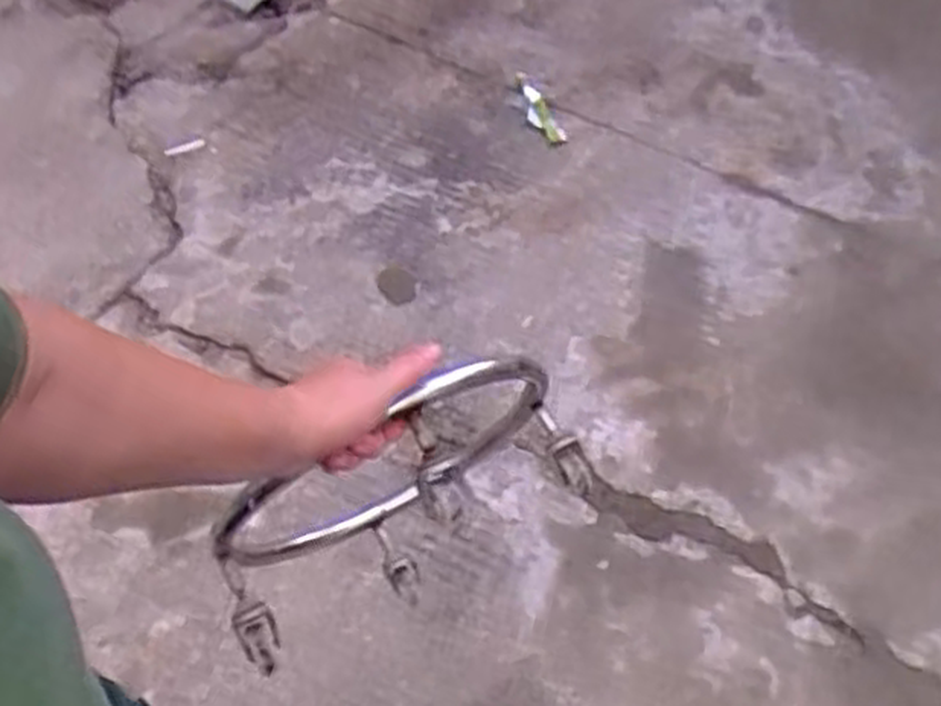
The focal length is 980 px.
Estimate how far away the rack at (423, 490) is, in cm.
75.7
